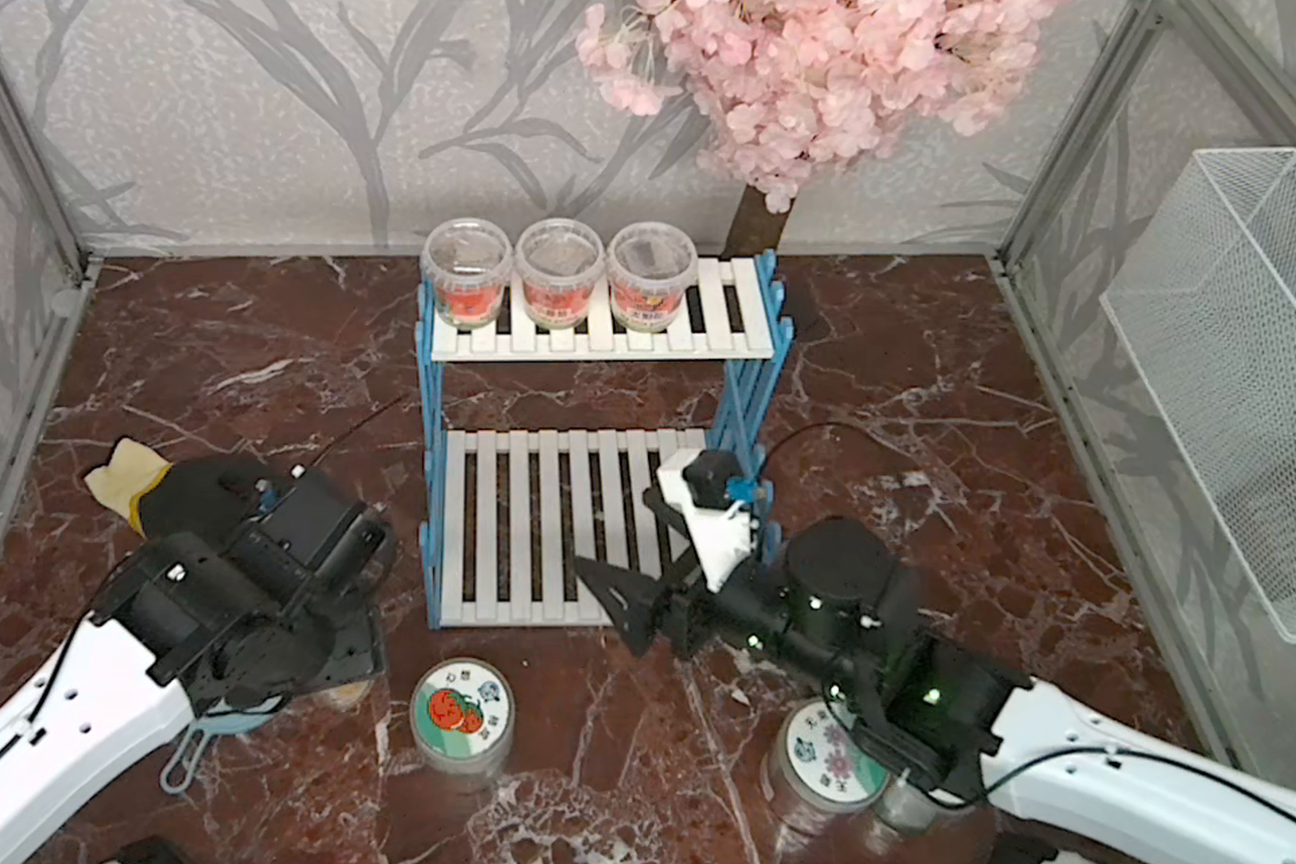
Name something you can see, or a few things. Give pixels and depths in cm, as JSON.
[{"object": "strawberry lid seed container", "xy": [463, 715], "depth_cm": 78.9}, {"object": "black work glove", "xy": [131, 472], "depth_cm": 102.0}]
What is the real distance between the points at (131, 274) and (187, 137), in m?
0.194
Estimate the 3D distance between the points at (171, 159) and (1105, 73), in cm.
104.0
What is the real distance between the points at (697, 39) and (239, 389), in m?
0.626
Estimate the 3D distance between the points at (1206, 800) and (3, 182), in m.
1.182
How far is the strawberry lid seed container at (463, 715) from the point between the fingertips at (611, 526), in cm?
19.9
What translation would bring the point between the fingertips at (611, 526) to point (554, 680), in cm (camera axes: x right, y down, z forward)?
-3.5, 16.8, 14.6
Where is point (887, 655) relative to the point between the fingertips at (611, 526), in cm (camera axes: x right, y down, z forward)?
14.1, 4.2, -17.5
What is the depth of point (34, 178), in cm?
113.6
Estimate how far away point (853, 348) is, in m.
1.151
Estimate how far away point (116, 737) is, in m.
0.466
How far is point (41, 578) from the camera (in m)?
0.962
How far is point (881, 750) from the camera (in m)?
0.585
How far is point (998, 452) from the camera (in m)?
1.049
